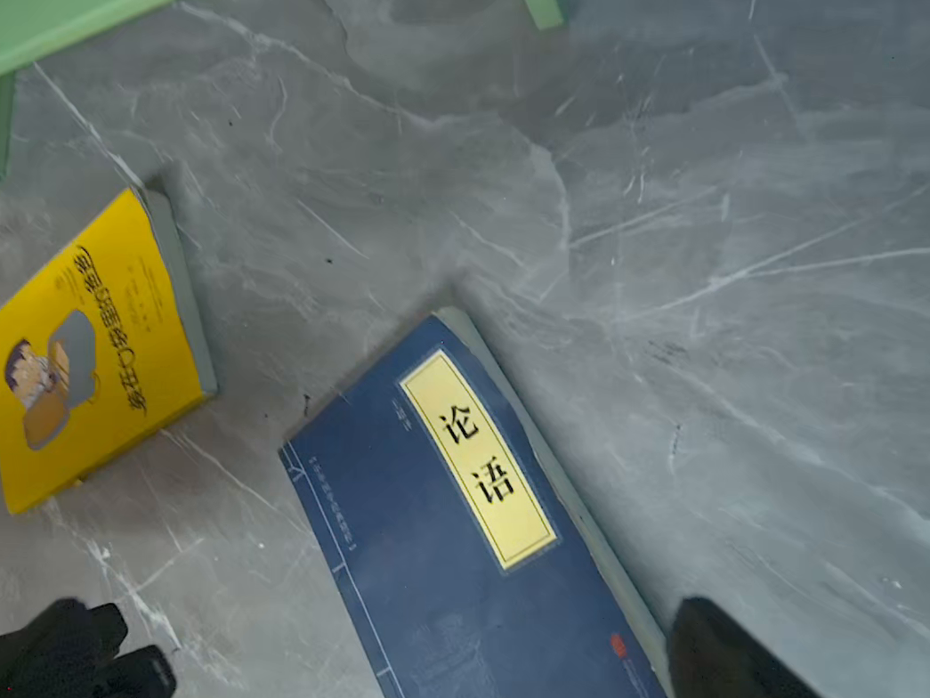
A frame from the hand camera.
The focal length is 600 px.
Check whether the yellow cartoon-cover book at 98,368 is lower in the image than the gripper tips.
no
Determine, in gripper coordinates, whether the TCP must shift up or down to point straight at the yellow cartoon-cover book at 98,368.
down
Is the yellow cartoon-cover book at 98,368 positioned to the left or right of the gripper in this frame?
left
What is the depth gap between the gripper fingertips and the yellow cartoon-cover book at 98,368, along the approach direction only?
approximately 29 cm
